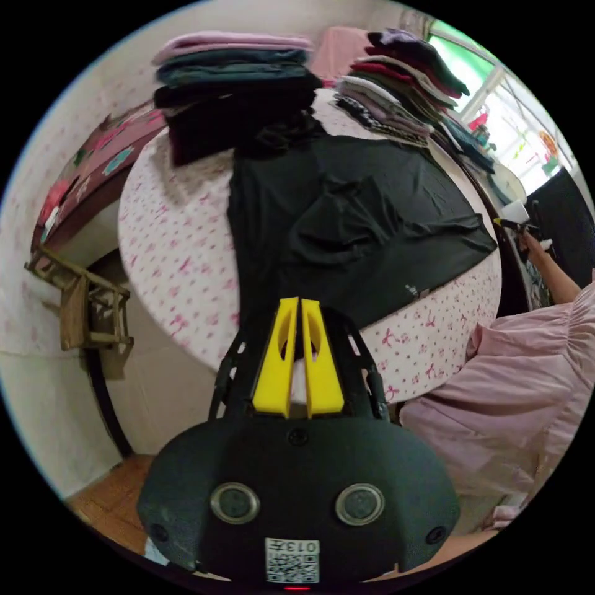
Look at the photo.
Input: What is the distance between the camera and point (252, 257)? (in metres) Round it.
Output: 0.26 metres
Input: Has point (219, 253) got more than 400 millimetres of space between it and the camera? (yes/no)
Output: no
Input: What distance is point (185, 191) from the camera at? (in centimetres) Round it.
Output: 28 centimetres
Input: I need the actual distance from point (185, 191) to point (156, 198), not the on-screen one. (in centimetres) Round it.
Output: 8 centimetres
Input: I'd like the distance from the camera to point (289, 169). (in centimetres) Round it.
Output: 31 centimetres
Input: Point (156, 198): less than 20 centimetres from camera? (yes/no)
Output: no
